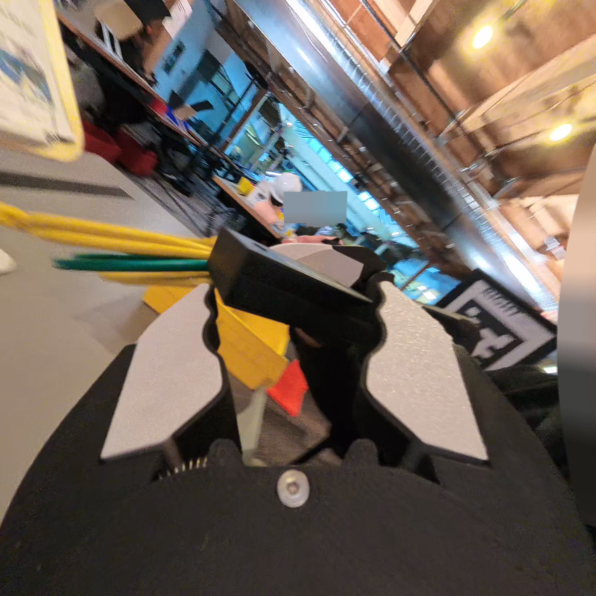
<question>From the camera's viewpoint, is pixel column 183, row 153 closer in than pixel column 534, row 132?</question>
<answer>no</answer>
<question>Please compare pixel column 290, row 438 and pixel column 466, row 98 and say which is nearer to the camera.</question>
<answer>pixel column 290, row 438</answer>
<question>In this image, which is closer: pixel column 479, row 237 or pixel column 440, row 34?</question>
<answer>pixel column 440, row 34</answer>
<question>If I'm looking through this camera, how far away is pixel column 404, row 126 (feet)? Digits only.</question>
<answer>11.7</answer>
